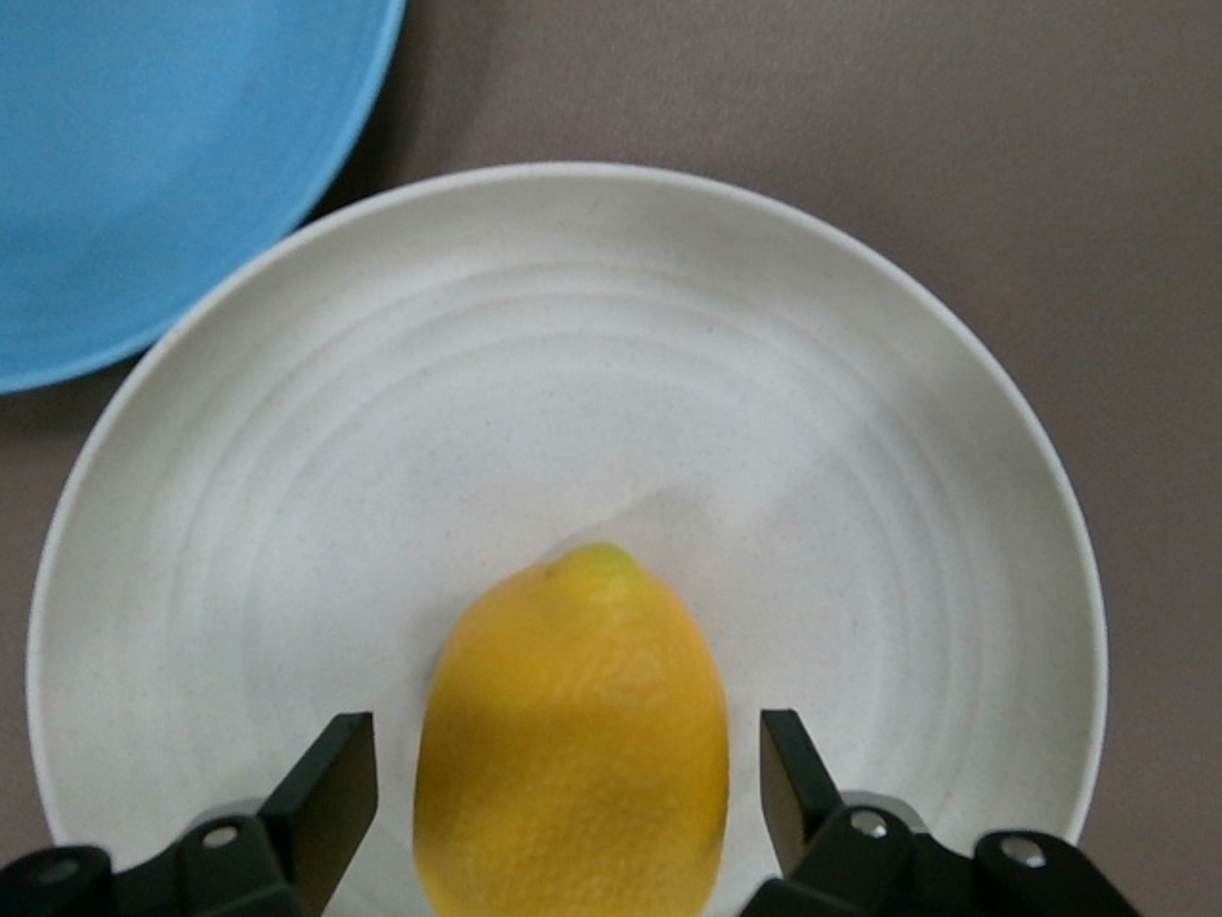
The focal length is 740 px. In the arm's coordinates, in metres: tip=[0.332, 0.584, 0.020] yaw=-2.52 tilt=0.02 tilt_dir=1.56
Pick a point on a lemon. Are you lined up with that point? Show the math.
Lemon: pixel (575, 768)
Spot straight below the gripper: (567, 730)
Error right in the image ≈ 0.004 m
Error up in the image ≈ 0.011 m, ignoring height (the point only appears below the landing spot because of the viewpoint)
Image right, in the arm's axes = (cos(yaw), sin(yaw)) = (cos(-2.52), sin(-2.52)) = (-0.813, -0.582)
Image up, in the arm's axes = (-sin(yaw), cos(yaw)) = (0.582, -0.813)
Move = error right × image right + error up × image up = 0.004 × (-0.813, -0.582) + 0.011 × (0.582, -0.813) = (0.003, -0.011) m
New position = tip + move = (0.332, 0.584) + (0.003, -0.011) = (0.335, 0.573) m
Distance to move = √(0.003² + (-0.011)²) = 0.011 m
Lined up (within 0.02 m)? 0.011 < 0.02, so yes
